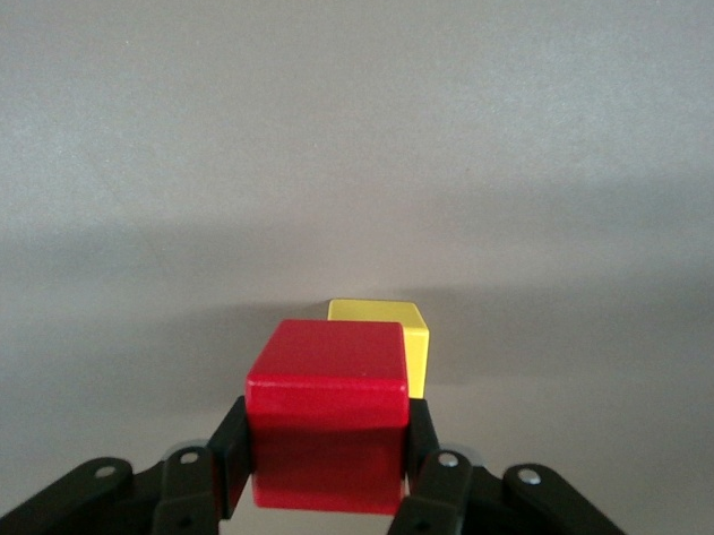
So how far away from us is the spot at (9,301) in this picture?
25.9 cm
is the spot at (654,258) further away than 60 cm from cam
no
Can you see whether the spot at (75,43) or the spot at (283,403) is farther from the camera?
the spot at (75,43)
